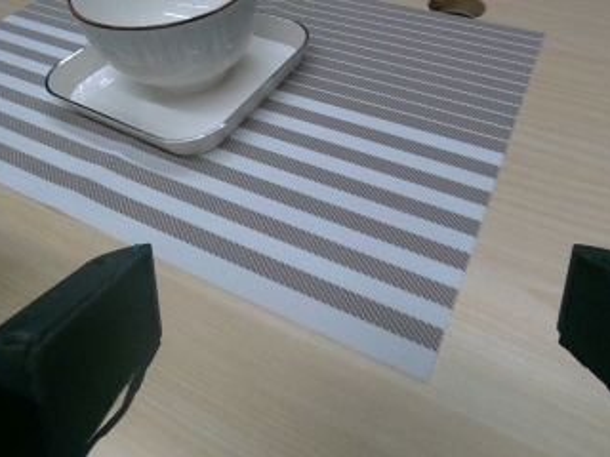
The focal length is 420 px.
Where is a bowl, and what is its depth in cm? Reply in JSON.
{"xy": [172, 42], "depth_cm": 24.3}
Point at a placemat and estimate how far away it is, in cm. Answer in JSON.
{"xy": [321, 216], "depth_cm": 23.0}
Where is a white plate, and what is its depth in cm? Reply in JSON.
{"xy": [183, 122], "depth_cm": 27.8}
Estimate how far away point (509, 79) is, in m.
0.30
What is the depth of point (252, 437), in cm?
16.7
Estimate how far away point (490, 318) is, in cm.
19.2
